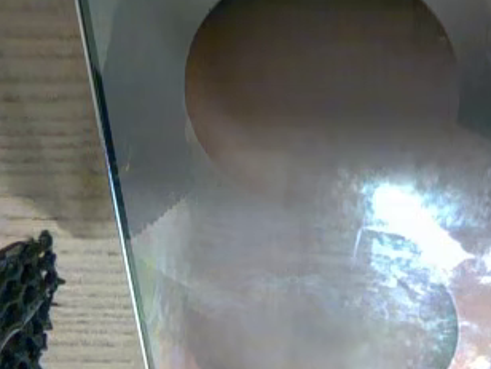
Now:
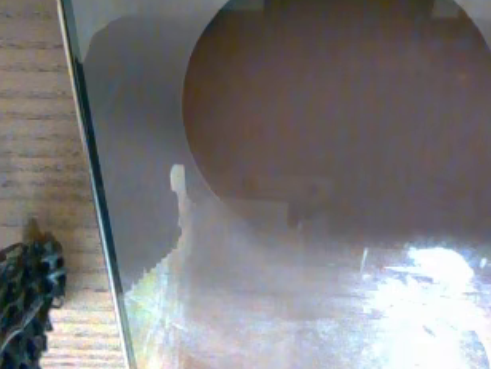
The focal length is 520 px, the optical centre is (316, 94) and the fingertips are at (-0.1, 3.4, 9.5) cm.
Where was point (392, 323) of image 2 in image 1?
[370, 277]
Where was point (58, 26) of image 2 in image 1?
[75, 18]
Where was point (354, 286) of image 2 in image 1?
[337, 246]
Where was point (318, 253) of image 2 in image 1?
[305, 217]
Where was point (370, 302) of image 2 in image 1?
[351, 259]
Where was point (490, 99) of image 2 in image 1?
[451, 86]
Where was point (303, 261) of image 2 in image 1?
[293, 224]
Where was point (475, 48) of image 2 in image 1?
[438, 39]
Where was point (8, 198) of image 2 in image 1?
[31, 173]
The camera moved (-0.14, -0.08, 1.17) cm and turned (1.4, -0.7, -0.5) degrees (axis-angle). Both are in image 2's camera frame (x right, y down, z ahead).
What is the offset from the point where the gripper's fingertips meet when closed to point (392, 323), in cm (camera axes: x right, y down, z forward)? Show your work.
Same point in image 1: (370, 277)
Lens distortion: small
With the camera's turn undone = (370, 277) rotated by (-1.4, 0.7, 0.5) degrees = (375, 292)
Disparity in y = 292 - 323 = -31 px
Pixels from centre = 292 - 94 = 198 px
Depth = (focal length * move down - pixels from centre * move ahead) / disparity = (520 * (-0.08) - 198 * 1.17) / (-31) = (-41.6 - 231.66) / (-31) = -273.26 / (-31) = 8.8 cm
Right of the camera = (x - centre x) * depth / focal length = (392 - 316) * 8.8 / 520 = 1.3 cm
Down from the camera = (y - centre y) * depth / focal length = (323 - 94) * 8.8 / 520 = 3.9 cm
Offset = (right, down, depth) - fingertips = (1.3, 3.9, 8.8) - (-0.1, 3.4, 9.5) = (1.4, 0.5, -0.7) cm
Would the fingertips close on that exact spot? yes
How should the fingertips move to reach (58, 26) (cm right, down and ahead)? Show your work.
Same point in image 1: (75, 18)
Lens distortion: small
With the camera's turn undone = (75, 18) rotated by (-1.4, 0.7, 0.5) degrees = (84, 29)
Disparity in x = 84 - 58 = 26 px
Pixels from centre = 84 - 316 = -232 px
Depth = (focal length * move right - pixels from centre * move ahead) / disparity = (520 * (-0.14) - (-232) * 1.17) / 26 = (-72.8 - (-271.44)) / 26 = 198.64 / 26 = 7.6 cm
Right of the camera = (x - centre x) * depth / focal length = (58 - 316) * 7.6 / 520 = -3.8 cm
Down from the camera = (y - centre y) * depth / focal length = (26 - 94) * 7.6 / 520 = -1.0 cm
Offset = (right, down, depth) - fingertips = (-3.8, -1.0, 7.6) - (-0.1, 3.4, 9.5) = (-3.7, -4.4, -1.9) cm
Would the fingertips close on that exact spot? no
